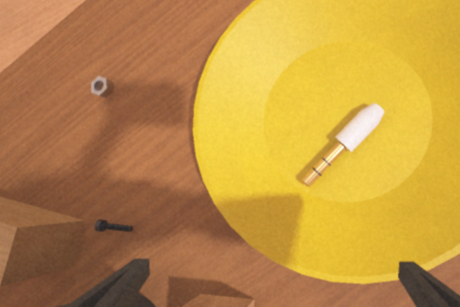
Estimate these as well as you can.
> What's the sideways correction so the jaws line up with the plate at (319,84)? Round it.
Right by 3 centimeters
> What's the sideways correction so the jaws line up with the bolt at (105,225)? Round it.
Left by 11 centimeters
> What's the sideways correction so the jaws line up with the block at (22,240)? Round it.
Left by 14 centimeters
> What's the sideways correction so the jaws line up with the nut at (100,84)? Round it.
Left by 13 centimeters
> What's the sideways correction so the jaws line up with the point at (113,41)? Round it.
Left by 12 centimeters
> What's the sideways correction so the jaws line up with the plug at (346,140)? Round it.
Right by 4 centimeters
